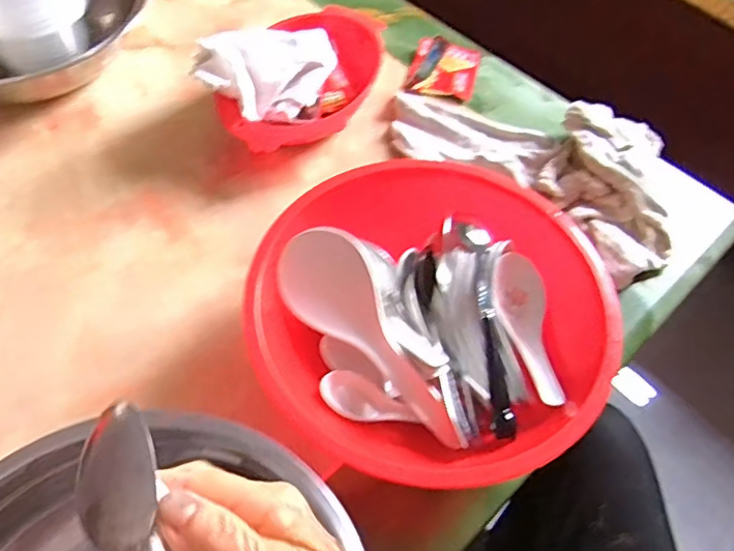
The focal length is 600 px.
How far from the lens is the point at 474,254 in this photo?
17.58 inches

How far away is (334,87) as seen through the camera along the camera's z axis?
605 millimetres

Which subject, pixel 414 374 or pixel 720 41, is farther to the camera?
pixel 720 41

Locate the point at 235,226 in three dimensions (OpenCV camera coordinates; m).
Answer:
(-0.117, -0.044, 0.532)

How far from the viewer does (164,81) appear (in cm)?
64.0

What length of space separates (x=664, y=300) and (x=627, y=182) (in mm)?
106

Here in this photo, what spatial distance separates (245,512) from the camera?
24.0cm

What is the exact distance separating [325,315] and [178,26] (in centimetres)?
45.0

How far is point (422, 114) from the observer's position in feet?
2.00

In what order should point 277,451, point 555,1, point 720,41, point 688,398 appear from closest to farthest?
point 277,451
point 720,41
point 555,1
point 688,398

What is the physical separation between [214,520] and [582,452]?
33.9 centimetres

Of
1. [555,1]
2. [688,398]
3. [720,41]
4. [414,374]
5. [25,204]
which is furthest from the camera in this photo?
[688,398]

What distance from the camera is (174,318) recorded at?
486 mm

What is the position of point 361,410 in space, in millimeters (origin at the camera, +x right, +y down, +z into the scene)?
(-4, 96, 428)

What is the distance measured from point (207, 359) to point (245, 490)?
23.3 cm

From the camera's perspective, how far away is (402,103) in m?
0.61

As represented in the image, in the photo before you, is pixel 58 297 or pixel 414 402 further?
pixel 58 297

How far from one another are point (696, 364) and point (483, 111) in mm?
910

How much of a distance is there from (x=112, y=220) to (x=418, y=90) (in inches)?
13.08

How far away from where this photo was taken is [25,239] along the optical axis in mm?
516

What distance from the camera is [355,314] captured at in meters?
0.42

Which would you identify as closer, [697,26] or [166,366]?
[166,366]

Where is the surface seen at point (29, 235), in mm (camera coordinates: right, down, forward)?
(-292, -34, 518)
